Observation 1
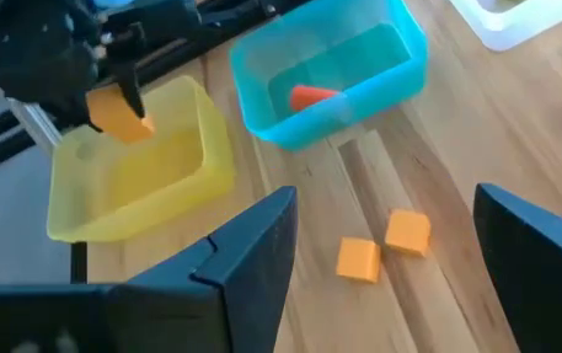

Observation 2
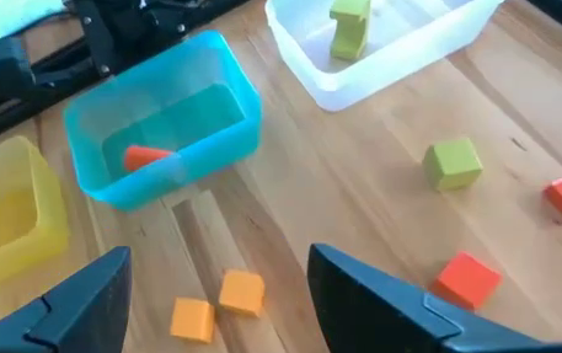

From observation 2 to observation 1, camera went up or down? Down.
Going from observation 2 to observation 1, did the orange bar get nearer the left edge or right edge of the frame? Right edge.
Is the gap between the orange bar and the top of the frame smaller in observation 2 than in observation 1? No.
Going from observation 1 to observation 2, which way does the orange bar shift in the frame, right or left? Left.
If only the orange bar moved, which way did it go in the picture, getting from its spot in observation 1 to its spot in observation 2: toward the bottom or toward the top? Toward the bottom.
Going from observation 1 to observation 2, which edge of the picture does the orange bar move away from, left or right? Right.
